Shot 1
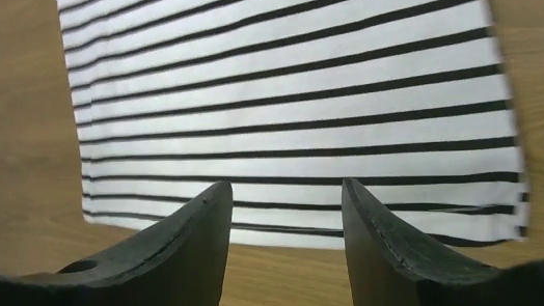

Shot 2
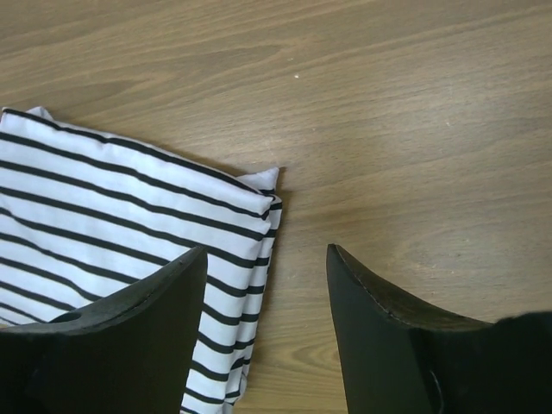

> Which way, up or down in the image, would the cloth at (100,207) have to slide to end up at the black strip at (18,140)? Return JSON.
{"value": "up"}
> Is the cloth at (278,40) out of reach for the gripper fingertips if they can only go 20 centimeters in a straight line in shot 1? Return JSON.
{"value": false}
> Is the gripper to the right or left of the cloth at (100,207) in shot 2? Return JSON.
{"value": "right"}
